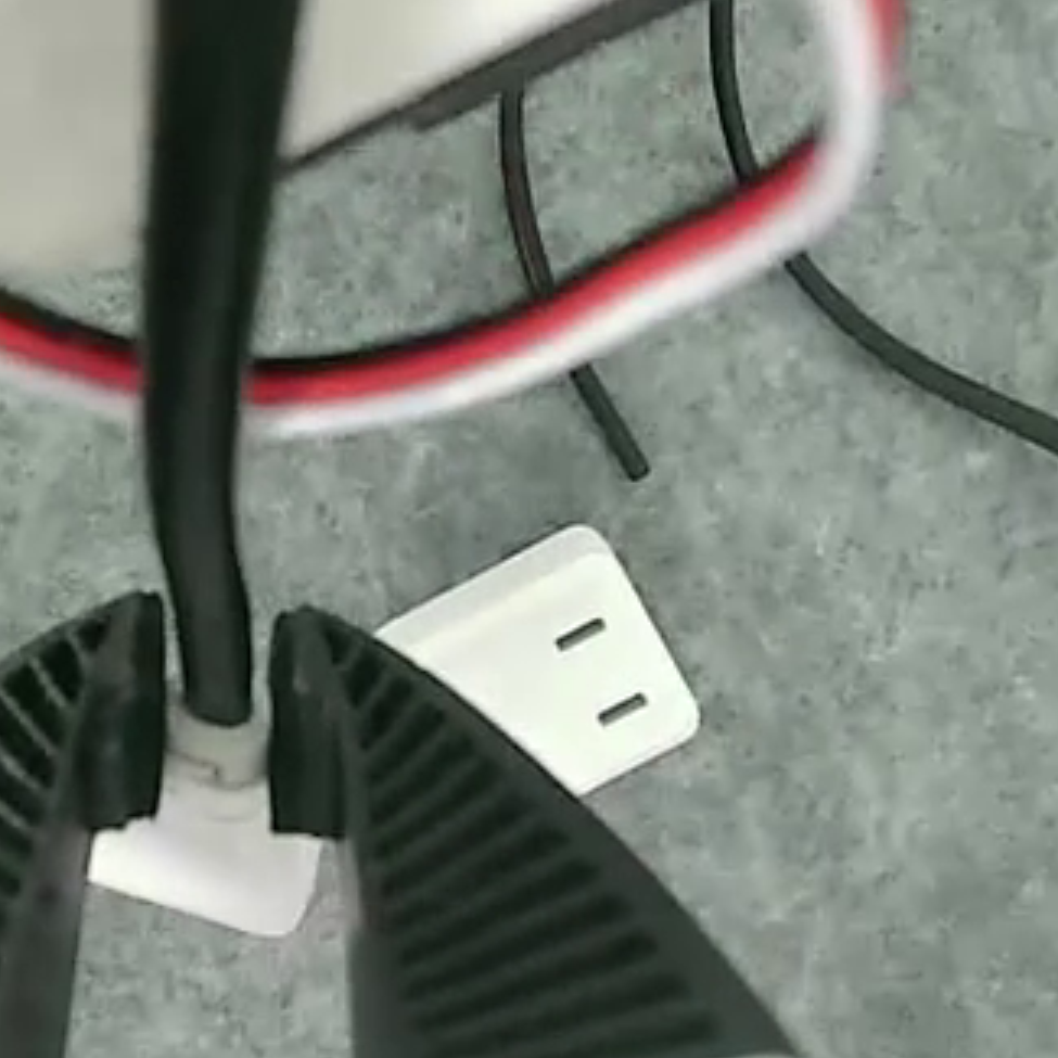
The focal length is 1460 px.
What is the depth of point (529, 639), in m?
0.218
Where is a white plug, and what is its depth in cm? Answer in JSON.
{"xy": [193, 867], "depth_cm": 13.2}
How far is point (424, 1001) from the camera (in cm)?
8.8
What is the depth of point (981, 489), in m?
0.231
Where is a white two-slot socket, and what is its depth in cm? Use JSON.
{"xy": [558, 652], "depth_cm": 21.8}
